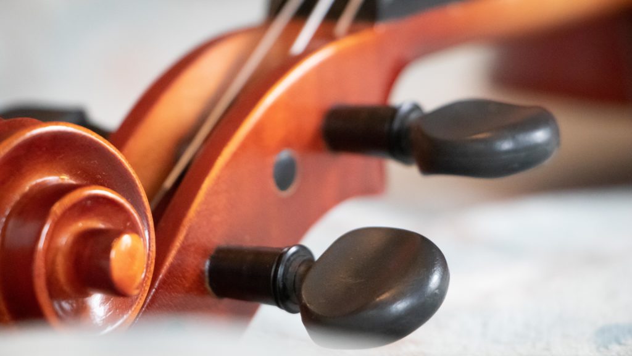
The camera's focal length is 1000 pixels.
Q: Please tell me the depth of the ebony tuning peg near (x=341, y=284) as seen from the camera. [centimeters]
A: Around 13.3 cm.
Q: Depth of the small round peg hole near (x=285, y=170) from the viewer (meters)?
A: Somewhere near 0.178 m.
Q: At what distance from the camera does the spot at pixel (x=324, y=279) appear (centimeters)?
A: The depth is 13.5 cm.
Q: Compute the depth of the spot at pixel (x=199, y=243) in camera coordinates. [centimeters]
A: Depth: 15.5 cm.
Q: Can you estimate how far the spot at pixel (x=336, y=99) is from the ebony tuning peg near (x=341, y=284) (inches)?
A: They're about 2.5 in apart.
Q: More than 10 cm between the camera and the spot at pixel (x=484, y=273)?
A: yes
